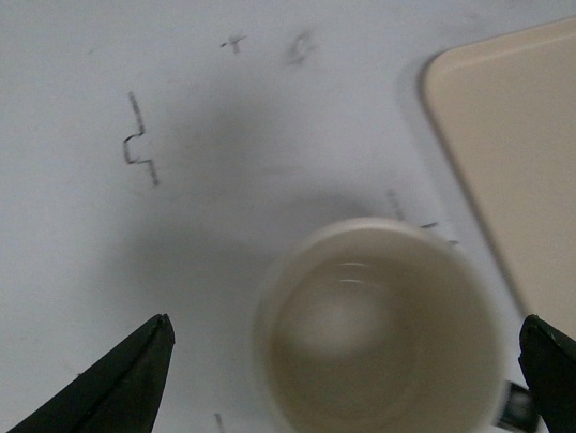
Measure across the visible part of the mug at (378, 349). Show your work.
Physical size ~ 8.9 cm
Opposite edges: (263, 395), (493, 305)
Apparent size = sqrt((493 - 263)**2 + (395 - 305)**2) = 247 px
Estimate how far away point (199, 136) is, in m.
0.27
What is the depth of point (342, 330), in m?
0.23
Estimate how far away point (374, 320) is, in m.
0.24
